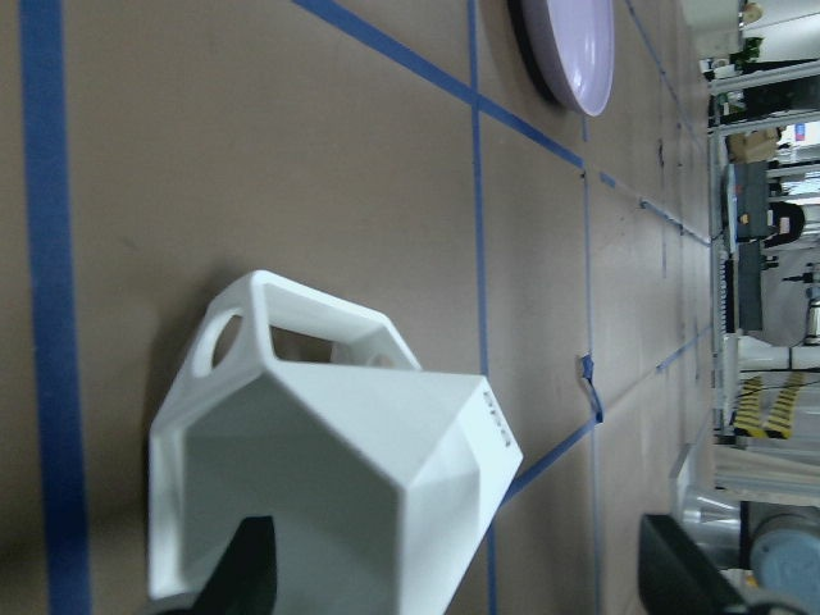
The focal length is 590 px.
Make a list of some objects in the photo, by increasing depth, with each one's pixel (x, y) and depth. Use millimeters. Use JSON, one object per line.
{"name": "white plastic container", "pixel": [381, 477], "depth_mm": 123}
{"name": "light purple bowl", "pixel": [572, 41], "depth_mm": 503}

